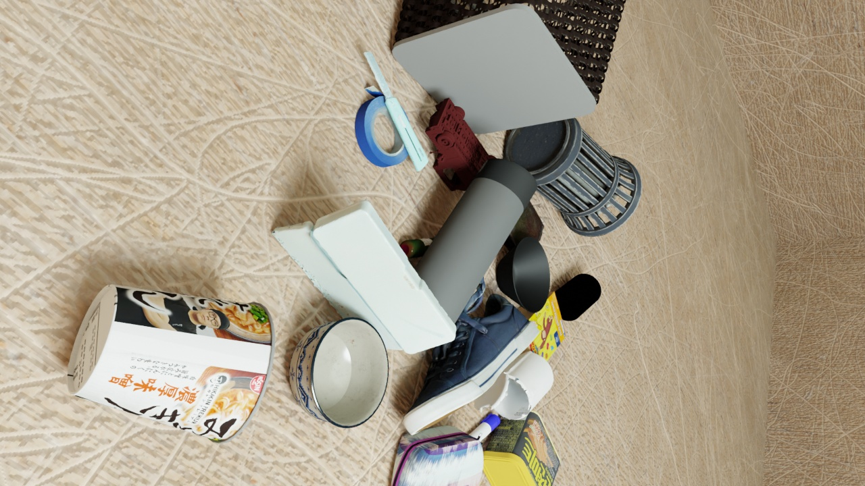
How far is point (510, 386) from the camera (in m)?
0.90
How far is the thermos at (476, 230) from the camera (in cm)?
82.6
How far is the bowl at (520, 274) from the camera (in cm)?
101.7
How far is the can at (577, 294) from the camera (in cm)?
117.4
